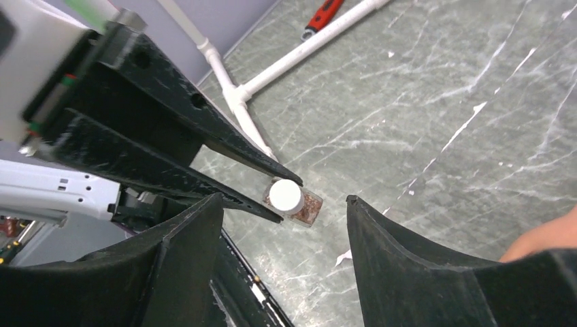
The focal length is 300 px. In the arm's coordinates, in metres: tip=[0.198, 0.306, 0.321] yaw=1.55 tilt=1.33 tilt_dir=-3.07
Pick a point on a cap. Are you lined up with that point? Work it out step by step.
Cap: at (284, 195)
Spot straight below the gripper: (282, 199)
Error right in the picture ~ 0.004 m
Error up in the picture ~ 0.000 m
Picture right, in the arm's axes = (cos(yaw), sin(yaw)) = (cos(1.55), sin(1.55)) = (0.021, 1.000)
Picture up, in the arm's axes = (-sin(yaw), cos(yaw)) = (-1.000, 0.021)
Move = error right * picture right + error up * picture up = 0.004 * (0.021, 1.000) + 0.000 * (-1.000, 0.021) = (0.000, 0.004) m
Target = tip + move = (0.198, 0.306) + (0.000, 0.004) = (0.198, 0.310) m
Length of the move = sqrt(0.000**2 + 0.004**2) = 0.004 m
Lined up (within 0.02 m)? 0.004 < 0.02, so yes
